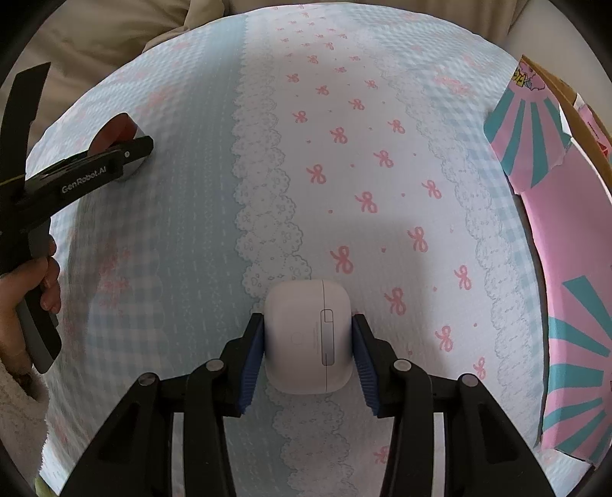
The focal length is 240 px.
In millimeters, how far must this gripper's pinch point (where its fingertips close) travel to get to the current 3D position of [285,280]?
28

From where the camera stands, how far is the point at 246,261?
0.137 metres

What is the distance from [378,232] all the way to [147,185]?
7.35 inches

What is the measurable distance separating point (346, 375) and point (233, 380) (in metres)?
0.061

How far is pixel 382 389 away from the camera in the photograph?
64mm

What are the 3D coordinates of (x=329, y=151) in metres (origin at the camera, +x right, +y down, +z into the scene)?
(0.018, -0.078, 0.154)

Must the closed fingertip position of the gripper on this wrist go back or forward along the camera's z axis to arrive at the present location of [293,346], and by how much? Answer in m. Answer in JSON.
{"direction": "back", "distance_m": 0.025}

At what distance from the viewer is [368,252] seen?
0.440 ft

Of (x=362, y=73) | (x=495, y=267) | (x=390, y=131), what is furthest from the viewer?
(x=362, y=73)

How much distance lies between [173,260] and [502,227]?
24.1cm

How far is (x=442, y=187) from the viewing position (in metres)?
0.142

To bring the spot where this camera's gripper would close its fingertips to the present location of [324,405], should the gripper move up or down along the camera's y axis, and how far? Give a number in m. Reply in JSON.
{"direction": "down", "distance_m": 0.044}

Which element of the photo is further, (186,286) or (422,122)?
(422,122)

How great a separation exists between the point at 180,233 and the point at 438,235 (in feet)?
0.566

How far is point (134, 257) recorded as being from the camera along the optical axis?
0.143 m

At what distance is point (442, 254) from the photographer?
130 mm

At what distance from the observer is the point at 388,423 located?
0.348 ft

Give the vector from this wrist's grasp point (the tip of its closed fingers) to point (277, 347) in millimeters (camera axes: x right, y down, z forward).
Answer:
(-14, 5, -25)

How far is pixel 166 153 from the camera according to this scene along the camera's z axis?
0.549ft

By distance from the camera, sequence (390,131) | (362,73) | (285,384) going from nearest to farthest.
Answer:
(285,384), (390,131), (362,73)

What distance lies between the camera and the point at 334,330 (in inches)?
4.20

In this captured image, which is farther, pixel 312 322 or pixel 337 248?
pixel 337 248

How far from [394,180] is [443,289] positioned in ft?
0.261

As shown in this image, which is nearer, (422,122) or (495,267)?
(495,267)

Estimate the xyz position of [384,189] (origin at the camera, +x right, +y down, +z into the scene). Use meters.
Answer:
(0.053, -0.047, 0.144)

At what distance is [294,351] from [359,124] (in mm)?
168

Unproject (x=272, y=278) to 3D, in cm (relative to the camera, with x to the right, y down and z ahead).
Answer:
(-1.8, 1.0, 13.4)
